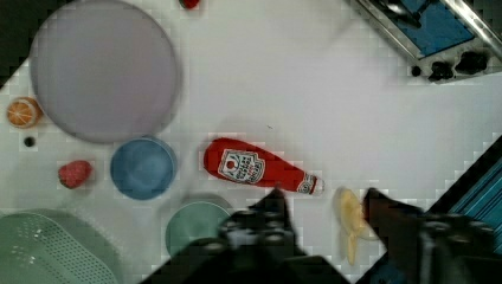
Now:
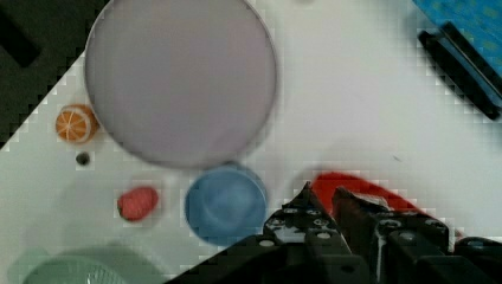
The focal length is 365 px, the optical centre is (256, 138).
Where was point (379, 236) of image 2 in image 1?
on the gripper
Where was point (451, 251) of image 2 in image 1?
on the gripper
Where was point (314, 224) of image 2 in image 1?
on the gripper
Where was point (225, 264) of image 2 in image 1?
on the gripper
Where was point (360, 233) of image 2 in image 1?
on the gripper
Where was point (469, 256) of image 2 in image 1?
on the gripper
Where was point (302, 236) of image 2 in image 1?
on the gripper
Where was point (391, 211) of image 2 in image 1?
on the gripper
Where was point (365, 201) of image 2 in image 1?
on the gripper
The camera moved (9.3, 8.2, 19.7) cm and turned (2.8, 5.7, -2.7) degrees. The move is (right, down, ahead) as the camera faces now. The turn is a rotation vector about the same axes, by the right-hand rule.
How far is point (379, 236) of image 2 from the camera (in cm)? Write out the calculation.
Match in image 1: it moves with the camera, so can't triangulate
Depth by eye ~ 12.9 cm
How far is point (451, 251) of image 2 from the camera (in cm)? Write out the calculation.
Match in image 1: it moves with the camera, so can't triangulate
Depth by eye ~ 10.6 cm
